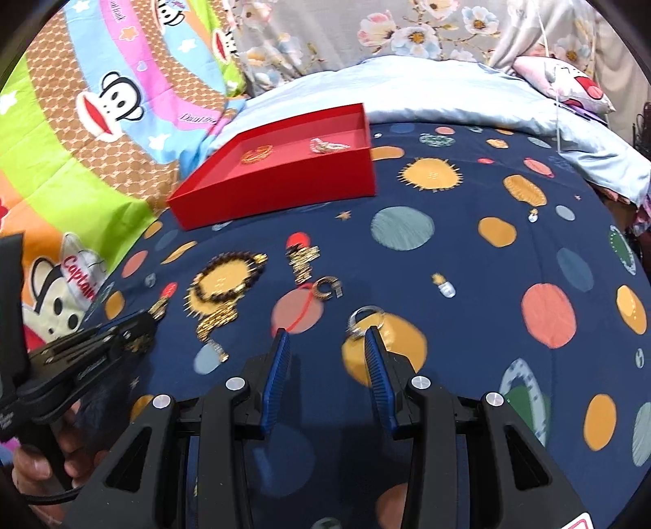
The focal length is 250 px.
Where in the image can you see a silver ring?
[363, 320]

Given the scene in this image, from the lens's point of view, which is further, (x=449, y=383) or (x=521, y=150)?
(x=521, y=150)

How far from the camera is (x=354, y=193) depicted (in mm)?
227

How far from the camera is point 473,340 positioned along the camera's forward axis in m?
0.12

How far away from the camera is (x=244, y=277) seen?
20.1 centimetres

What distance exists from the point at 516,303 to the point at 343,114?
0.39 meters

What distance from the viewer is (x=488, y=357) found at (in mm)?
113

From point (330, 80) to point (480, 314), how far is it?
3.320 ft

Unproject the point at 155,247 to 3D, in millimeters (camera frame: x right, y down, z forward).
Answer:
(-235, -36, 286)

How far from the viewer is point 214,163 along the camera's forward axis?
0.34m

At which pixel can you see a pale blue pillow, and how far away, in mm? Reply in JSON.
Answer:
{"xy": [467, 97], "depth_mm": 377}

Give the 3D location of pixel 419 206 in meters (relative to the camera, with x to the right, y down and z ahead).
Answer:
(0.081, -0.059, 0.206)

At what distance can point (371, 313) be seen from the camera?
0.499 ft

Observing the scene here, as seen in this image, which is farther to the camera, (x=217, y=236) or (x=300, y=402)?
(x=217, y=236)

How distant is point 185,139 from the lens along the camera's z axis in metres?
0.45

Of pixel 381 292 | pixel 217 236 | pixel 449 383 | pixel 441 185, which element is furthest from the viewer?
pixel 217 236

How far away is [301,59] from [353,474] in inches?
52.80

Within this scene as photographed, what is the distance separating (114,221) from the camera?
29.8 centimetres

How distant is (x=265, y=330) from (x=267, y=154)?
33.6cm
